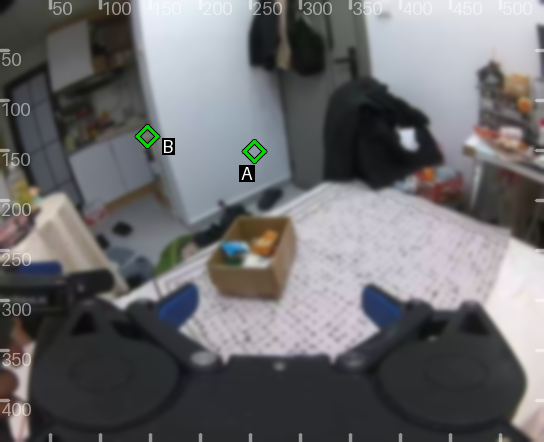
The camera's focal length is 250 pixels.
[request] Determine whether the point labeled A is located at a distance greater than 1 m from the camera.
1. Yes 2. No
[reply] 1
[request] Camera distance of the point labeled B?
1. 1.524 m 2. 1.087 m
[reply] 1
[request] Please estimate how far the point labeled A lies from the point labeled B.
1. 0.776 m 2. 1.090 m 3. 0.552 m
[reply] 1
